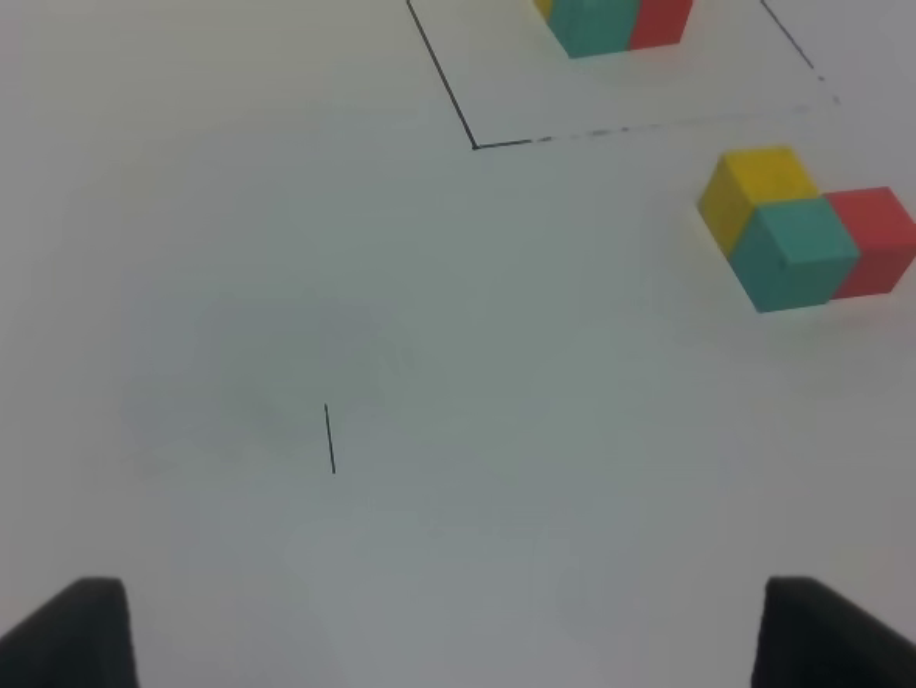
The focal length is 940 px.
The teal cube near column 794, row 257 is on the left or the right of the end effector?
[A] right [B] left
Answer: A
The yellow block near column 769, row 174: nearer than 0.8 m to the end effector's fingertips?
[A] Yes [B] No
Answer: A
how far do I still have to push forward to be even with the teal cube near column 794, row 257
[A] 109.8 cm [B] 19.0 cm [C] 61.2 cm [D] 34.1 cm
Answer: D
